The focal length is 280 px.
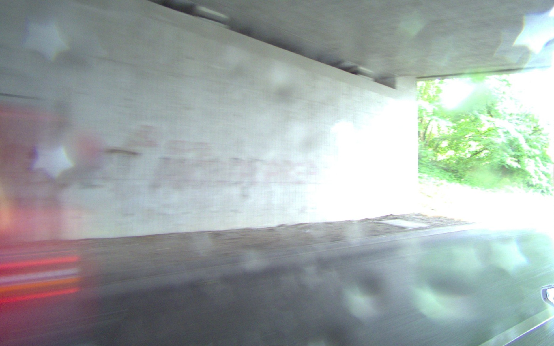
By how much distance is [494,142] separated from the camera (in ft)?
46.9

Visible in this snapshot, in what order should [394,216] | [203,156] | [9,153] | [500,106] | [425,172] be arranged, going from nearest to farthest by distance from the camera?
[9,153] < [203,156] < [394,216] < [500,106] < [425,172]

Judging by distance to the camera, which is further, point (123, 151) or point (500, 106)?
point (500, 106)

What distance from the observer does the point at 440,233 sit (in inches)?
291

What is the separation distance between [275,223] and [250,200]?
101cm

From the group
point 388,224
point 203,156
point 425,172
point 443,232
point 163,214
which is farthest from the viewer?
point 425,172

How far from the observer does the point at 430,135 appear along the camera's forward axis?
20174 millimetres

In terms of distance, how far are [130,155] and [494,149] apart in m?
17.5

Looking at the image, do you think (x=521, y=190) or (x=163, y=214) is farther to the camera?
(x=521, y=190)

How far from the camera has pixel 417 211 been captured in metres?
10.7

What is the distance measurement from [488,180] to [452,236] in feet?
41.1

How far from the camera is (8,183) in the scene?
1.48 metres

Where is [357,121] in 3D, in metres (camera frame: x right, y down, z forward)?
(2.68, -1.76, 9.68)

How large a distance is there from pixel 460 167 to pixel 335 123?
12.9 meters

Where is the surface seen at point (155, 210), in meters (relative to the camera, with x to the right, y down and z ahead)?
(-2.86, 0.79, 6.57)

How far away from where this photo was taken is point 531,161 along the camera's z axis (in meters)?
15.1

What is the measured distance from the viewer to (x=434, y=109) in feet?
47.0

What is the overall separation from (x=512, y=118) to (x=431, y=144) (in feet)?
20.6

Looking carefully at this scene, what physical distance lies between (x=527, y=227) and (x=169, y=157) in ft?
34.2

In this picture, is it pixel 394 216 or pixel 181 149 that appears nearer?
pixel 181 149

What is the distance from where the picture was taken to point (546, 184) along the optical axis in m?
17.9

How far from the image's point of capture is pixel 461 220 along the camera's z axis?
9.18 metres

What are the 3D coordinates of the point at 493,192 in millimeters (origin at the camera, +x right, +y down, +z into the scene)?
(11439, 908, 15178)
